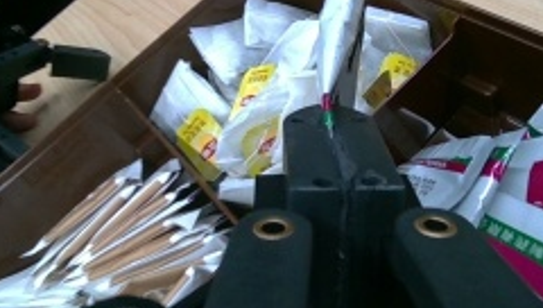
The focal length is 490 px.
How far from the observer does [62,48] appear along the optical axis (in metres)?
0.345

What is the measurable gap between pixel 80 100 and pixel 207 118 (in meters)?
0.170

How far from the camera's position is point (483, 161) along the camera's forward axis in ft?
0.547

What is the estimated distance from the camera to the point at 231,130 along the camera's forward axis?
21.6cm

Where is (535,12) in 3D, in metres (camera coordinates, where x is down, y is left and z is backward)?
(-0.076, -0.142, -0.255)

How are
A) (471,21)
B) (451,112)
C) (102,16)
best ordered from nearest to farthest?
(471,21) → (451,112) → (102,16)

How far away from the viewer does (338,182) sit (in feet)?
0.265

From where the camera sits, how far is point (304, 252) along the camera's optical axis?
2.58 inches

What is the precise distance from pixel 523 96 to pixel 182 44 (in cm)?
17.2

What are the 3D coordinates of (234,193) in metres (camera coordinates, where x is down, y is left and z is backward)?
(0.016, 0.015, -0.205)

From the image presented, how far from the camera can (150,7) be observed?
403 mm

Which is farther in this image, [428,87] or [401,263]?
[428,87]

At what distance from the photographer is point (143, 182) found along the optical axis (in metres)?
0.272

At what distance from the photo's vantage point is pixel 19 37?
1.098ft

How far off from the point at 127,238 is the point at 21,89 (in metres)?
0.175

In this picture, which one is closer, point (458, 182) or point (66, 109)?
point (458, 182)

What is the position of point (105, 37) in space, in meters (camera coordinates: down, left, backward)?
(-0.097, 0.138, -0.406)

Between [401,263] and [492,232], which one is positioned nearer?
[401,263]

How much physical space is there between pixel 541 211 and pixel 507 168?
0.026m

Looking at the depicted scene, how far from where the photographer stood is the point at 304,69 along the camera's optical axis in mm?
226

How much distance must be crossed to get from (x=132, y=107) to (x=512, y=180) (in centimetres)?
19.0

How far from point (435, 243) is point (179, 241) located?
15.8 cm

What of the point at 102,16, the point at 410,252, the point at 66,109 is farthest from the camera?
the point at 102,16
